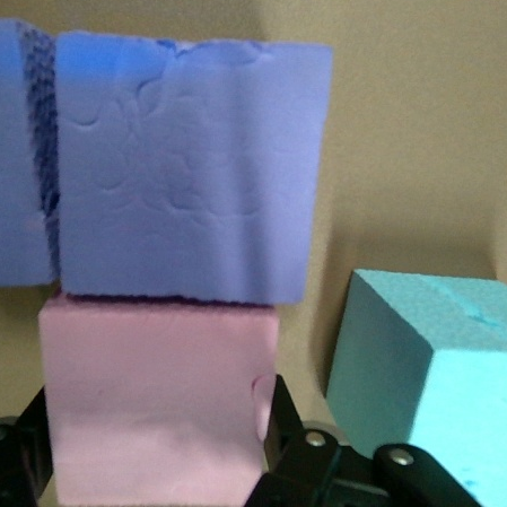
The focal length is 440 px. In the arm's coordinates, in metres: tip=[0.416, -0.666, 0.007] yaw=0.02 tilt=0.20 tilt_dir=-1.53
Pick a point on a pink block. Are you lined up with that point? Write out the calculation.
Pink block: pixel (160, 387)
Where the gripper would land: (168, 406)
Error right in the image ≈ 0.002 m
Error up in the image ≈ 0.034 m
Image right, in the arm's axes = (cos(yaw), sin(yaw)) = (cos(0.02), sin(0.02)) = (1.000, 0.020)
Image up, in the arm's axes = (-sin(yaw), cos(yaw)) = (-0.020, 1.000)
Move = error right × image right + error up × image up = 0.002 × (1.000, 0.020) + 0.034 × (-0.020, 1.000) = (0.001, 0.034) m
New position = tip + move = (0.416, -0.666) + (0.001, 0.034) = (0.417, -0.632) m
Length of the move = √(0.001² + 0.034²) = 0.034 m
Lined up (within 0.02 m)? 0.034 ≥ 0.02, so no
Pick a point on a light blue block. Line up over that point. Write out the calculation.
Light blue block: pixel (444, 360)
Where the gripper would land: (168, 406)
Error right in the image ≈ 0.076 m
Error up in the image ≈ 0.042 m
Image right, in the arm's axes = (cos(yaw), sin(yaw)) = (cos(0.02), sin(0.02)) = (1.000, 0.020)
Image up, in the arm's axes = (-sin(yaw), cos(yaw)) = (-0.020, 1.000)
Move = error right × image right + error up × image up = 0.076 × (1.000, 0.020) + 0.042 × (-0.020, 1.000) = (0.075, 0.044) m
New position = tip + move = (0.416, -0.666) + (0.075, 0.044) = (0.491, -0.622) m
Length of the move = √(0.075² + 0.044²) = 0.087 m
Lined up before the move (within 0.02 m)? 0.087 ≥ 0.02, so no
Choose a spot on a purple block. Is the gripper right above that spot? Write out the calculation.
Purple block: pixel (190, 140)
Where the gripper would land: (168, 406)
Error right in the image ≈ 0.011 m
Error up in the image ≈ 0.100 m
Image right, in the arm's axes = (cos(yaw), sin(yaw)) = (cos(0.02), sin(0.02)) = (1.000, 0.020)
Image up, in the arm's axes = (-sin(yaw), cos(yaw)) = (-0.020, 1.000)
Move = error right × image right + error up × image up = 0.011 × (1.000, 0.020) + 0.100 × (-0.020, 1.000) = (0.009, 0.100) m
New position = tip + move = (0.416, -0.666) + (0.009, 0.100) = (0.425, -0.566) m
Length of the move = √(0.009² + 0.100²) = 0.100 m
Lined up (within 0.02 m)? 0.100 ≥ 0.02, so no
